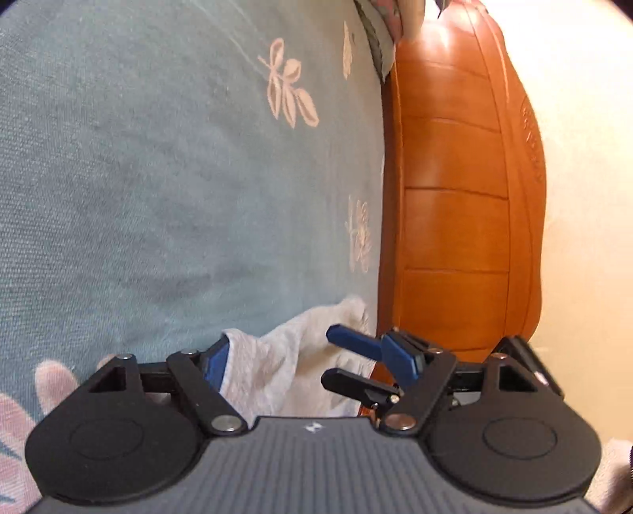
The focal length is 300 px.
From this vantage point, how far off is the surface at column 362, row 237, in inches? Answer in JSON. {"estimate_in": 22.5}
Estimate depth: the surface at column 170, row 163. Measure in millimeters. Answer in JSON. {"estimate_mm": 104}
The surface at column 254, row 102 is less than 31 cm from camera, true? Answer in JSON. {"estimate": true}
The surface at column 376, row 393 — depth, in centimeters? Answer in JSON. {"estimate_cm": 17.3}
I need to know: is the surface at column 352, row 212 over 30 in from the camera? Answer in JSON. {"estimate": false}
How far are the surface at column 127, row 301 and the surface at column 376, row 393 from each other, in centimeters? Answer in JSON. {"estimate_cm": 15.1}
